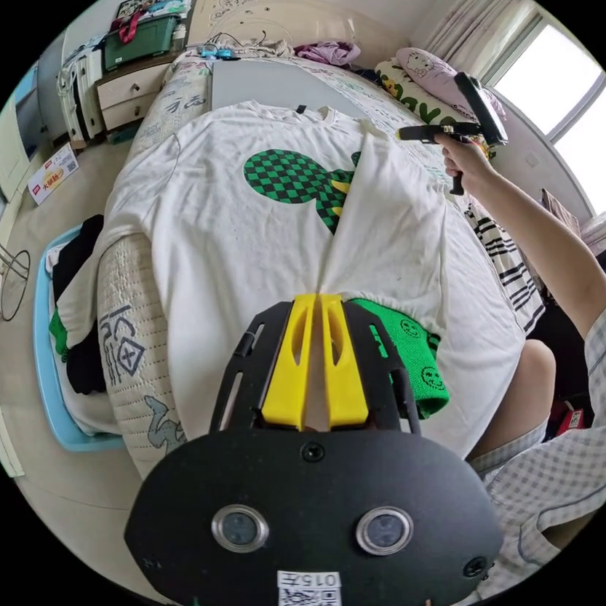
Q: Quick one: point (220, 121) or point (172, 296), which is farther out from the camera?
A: point (220, 121)
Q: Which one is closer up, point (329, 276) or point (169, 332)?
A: point (169, 332)
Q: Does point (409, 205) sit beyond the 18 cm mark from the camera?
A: yes
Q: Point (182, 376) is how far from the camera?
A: 20.8 cm
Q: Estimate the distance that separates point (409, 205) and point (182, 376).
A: 54.1 cm
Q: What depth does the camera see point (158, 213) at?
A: 27.4 cm
